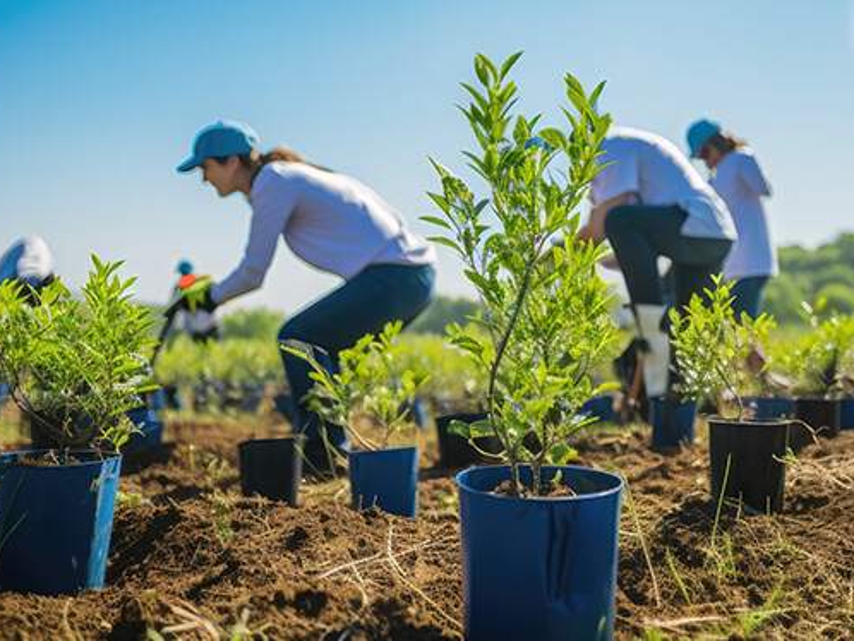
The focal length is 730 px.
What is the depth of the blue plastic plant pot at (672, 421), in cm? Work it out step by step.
Endpoints: (670, 396), (670, 451)
Actual size ≈ 29.9 cm
Size in the image = 451 - 396 = 55 px
Distance from the camera = focal length * actual size / size in the image = 730 * 29.9 / 55 = 396.9 cm
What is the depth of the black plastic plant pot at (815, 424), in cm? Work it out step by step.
Endpoints: (802, 397), (802, 446)
Actual size ≈ 27.3 cm
Size in the image = 446 - 397 = 49 px
Distance from the camera = focal length * actual size / size in the image = 730 * 27.3 / 49 = 406.7 cm
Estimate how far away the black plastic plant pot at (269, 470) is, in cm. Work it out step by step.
Endpoints: (288, 437), (288, 504)
Actual size ≈ 28.7 cm
Size in the image = 504 - 437 = 67 px
Distance from the camera = focal length * actual size / size in the image = 730 * 28.7 / 67 = 312.7 cm
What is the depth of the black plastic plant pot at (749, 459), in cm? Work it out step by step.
Endpoints: (751, 419), (752, 510)
Actual size ≈ 32.8 cm
Size in the image = sqrt((752 - 751)^2 + (510 - 419)^2) = 91 px
Distance from the camera = focal length * actual size / size in the image = 730 * 32.8 / 91 = 263.1 cm
